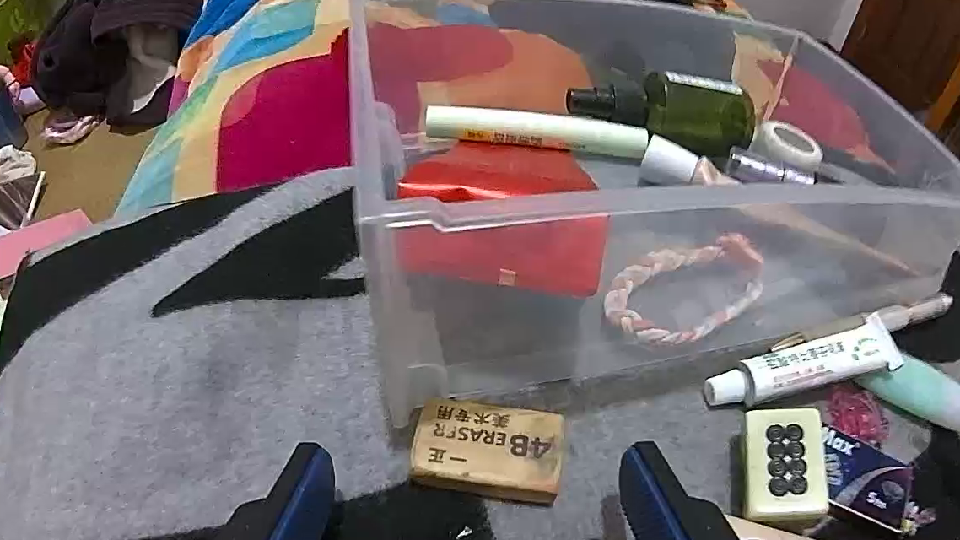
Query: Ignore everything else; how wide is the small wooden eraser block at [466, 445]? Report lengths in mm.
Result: 24 millimeters.
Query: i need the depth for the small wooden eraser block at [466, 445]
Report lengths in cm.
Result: 13.4 centimeters.
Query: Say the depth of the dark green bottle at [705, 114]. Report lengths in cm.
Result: 22.2 centimeters.
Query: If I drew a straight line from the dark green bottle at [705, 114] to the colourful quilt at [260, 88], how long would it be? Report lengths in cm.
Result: 31.7 centimeters.
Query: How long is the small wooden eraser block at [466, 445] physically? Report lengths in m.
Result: 0.040 meters.
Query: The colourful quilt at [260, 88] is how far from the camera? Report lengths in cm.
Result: 34.8 centimeters.
